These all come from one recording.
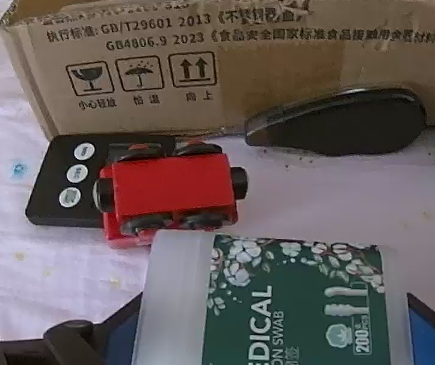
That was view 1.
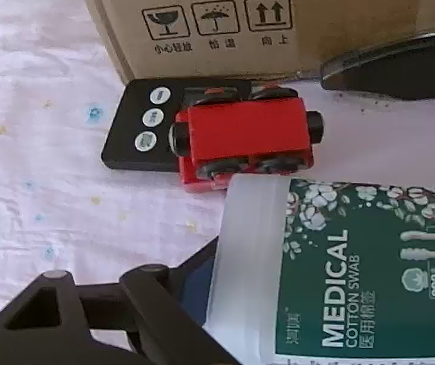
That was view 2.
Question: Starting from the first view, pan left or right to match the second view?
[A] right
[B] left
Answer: [B]

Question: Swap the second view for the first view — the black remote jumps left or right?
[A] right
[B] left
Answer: [B]

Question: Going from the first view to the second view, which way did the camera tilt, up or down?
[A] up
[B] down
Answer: [B]

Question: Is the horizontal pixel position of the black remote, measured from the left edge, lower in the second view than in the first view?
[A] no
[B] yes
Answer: [A]

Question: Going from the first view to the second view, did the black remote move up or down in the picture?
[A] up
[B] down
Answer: [A]

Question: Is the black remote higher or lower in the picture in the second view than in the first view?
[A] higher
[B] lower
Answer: [A]

